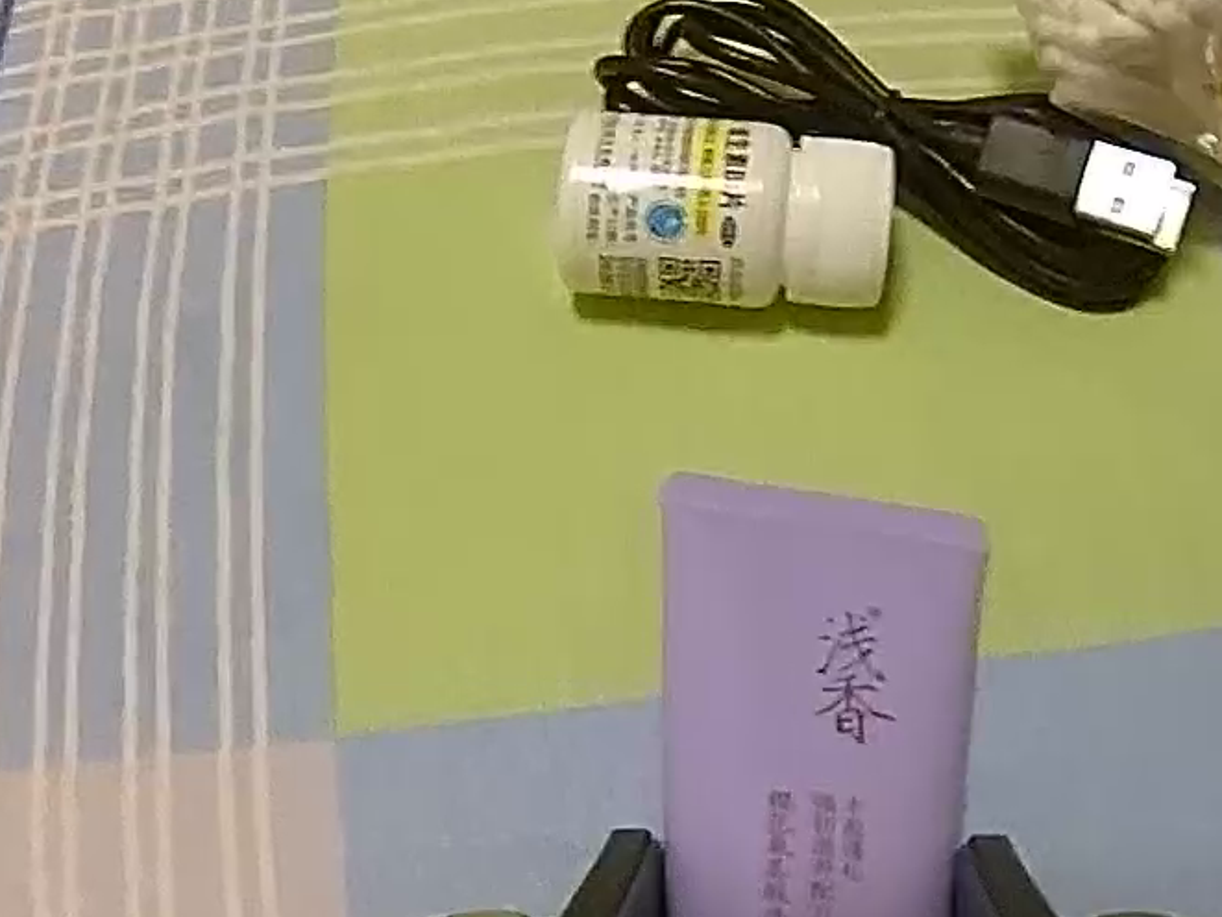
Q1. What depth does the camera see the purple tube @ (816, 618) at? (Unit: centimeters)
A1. The depth is 12.2 centimeters.

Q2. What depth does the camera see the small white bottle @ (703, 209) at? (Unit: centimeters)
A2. The depth is 18.9 centimeters.

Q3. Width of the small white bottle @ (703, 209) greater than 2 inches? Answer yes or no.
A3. no

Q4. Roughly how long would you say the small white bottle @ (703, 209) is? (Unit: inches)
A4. It's about 1.9 inches long.

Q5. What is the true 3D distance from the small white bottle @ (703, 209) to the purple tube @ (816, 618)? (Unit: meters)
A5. It comes to 0.087 meters.

